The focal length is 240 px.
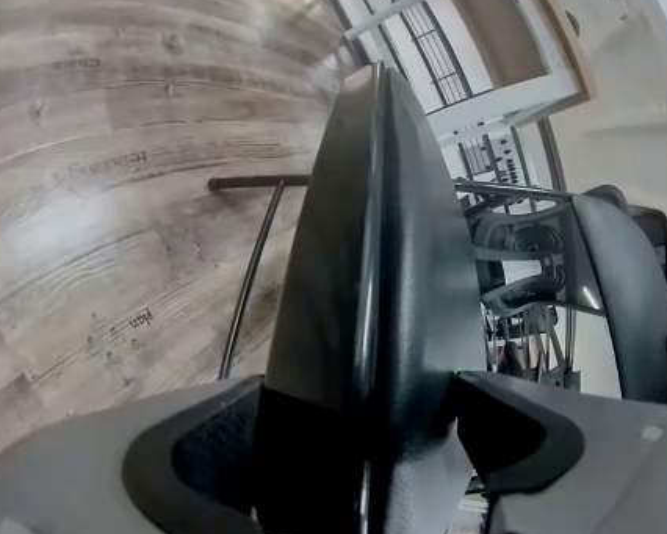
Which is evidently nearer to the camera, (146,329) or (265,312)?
(146,329)

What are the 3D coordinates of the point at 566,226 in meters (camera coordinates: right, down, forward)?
(0.908, -0.159, 0.661)

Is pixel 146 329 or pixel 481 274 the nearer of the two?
pixel 146 329

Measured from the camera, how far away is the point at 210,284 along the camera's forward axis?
1.419ft

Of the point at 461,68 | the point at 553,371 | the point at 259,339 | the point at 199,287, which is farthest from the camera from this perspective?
the point at 553,371

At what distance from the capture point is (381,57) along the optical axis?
4.303ft

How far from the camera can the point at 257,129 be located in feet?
1.884

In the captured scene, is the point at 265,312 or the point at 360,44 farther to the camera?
the point at 360,44

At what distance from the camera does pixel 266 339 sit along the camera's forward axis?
0.496 metres

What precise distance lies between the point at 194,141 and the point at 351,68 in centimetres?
124.9

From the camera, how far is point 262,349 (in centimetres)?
48.3

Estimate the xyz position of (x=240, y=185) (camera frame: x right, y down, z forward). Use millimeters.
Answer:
(-197, -169, 468)

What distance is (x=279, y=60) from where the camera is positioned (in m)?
0.676

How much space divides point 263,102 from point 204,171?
32.5 cm

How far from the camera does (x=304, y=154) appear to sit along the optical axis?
707mm

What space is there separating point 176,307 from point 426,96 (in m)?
1.842

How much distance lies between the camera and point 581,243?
619 millimetres

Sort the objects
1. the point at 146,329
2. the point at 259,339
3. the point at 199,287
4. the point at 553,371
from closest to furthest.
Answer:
the point at 146,329 → the point at 199,287 → the point at 259,339 → the point at 553,371

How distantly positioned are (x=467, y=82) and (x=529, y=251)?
49.21 inches

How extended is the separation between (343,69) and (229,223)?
3.925 feet

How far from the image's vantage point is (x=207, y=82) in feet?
1.521

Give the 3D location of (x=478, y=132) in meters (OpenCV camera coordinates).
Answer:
(0.805, -0.771, 1.069)

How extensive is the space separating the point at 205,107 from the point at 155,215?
0.293 metres
